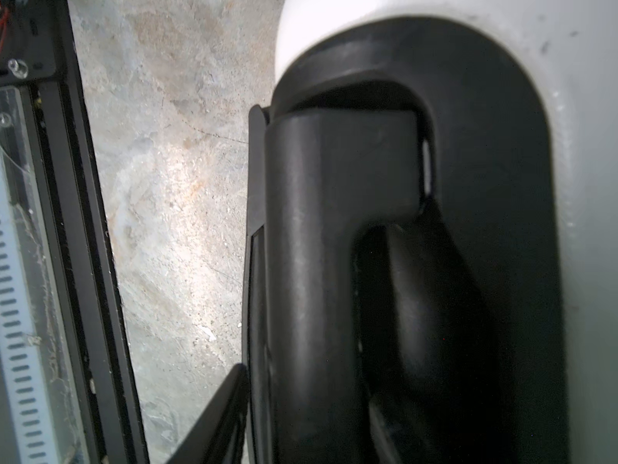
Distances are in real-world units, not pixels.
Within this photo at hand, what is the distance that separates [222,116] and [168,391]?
0.910 ft

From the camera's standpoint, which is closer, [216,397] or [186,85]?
[216,397]

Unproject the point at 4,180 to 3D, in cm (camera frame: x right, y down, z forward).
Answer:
(-31.1, -4.9, 24.6)

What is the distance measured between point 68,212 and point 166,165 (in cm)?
11.2

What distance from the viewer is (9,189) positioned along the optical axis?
0.809 ft

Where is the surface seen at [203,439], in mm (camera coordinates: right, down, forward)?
(-27, 48, 64)

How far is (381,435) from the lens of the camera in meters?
0.060

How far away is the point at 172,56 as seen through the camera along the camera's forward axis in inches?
10.19

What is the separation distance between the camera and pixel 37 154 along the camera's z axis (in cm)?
24.9

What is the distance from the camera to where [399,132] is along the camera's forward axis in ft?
0.208

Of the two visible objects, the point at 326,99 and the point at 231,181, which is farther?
the point at 231,181

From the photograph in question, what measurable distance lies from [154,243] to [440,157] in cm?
28.2

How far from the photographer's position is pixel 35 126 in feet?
0.815

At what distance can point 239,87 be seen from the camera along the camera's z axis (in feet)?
0.865

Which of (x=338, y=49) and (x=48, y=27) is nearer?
(x=338, y=49)

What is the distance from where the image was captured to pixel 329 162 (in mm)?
61

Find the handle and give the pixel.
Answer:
[318, 261]

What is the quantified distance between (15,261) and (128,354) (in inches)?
5.67
